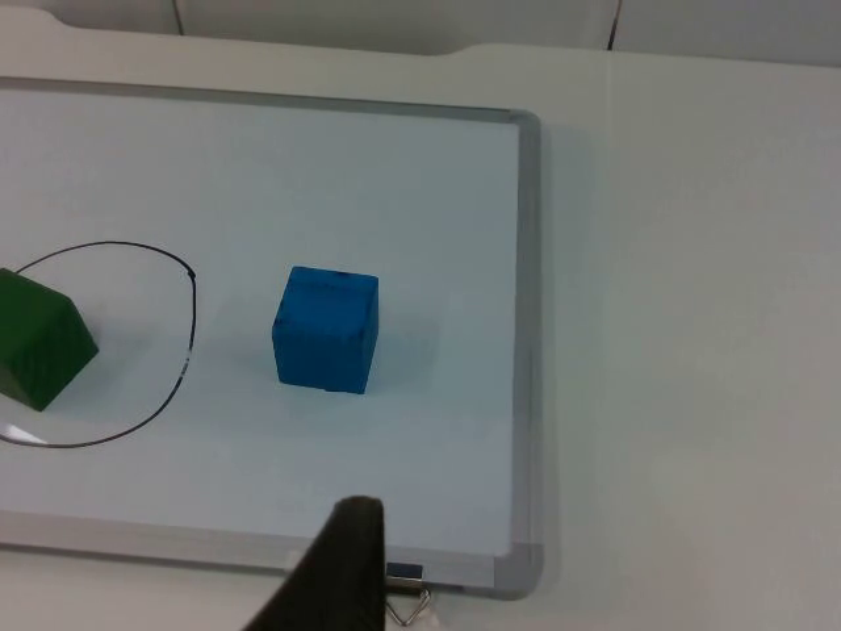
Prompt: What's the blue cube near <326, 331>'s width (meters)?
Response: 0.058 m

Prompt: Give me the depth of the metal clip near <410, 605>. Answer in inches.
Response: 15.0 in

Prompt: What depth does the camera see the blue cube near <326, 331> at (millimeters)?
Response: 417 mm

